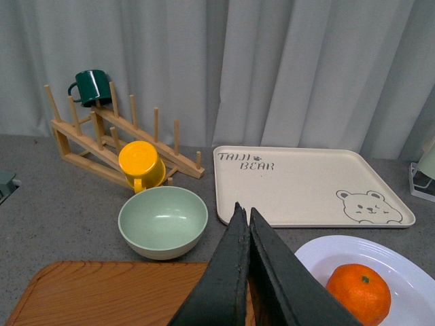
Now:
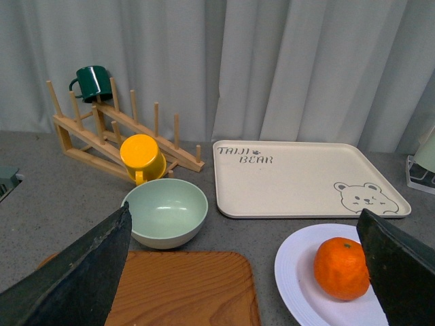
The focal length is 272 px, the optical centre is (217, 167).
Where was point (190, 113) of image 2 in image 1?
[191, 118]
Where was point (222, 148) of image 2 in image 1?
[223, 154]
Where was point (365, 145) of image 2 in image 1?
[367, 151]
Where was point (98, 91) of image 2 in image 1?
[98, 95]
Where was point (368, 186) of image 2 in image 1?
[371, 194]
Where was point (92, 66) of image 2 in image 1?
[92, 70]
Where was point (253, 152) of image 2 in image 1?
[254, 158]
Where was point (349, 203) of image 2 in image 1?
[351, 212]
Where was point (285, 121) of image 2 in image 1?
[287, 127]
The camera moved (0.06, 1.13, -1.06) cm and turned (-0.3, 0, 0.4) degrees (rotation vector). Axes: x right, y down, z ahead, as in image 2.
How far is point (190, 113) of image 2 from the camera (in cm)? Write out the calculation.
Match in image 1: (191, 118)
Lens distortion: small
Corrected for the turn = (191, 118) rotated by (0.3, 0, -0.4) degrees = (191, 117)
Parallax in y = 117 - 113 = 4 px, too small to triangulate
Depth by eye ≈ 68.5 cm
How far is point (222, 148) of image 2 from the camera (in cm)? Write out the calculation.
Match in image 1: (223, 154)
Lens distortion: small
Corrected for the turn = (223, 154) rotated by (0.3, 0, -0.4) degrees = (223, 153)
Parallax in y = 153 - 148 = 5 px, too small to triangulate
Depth by eye ≈ 71.0 cm
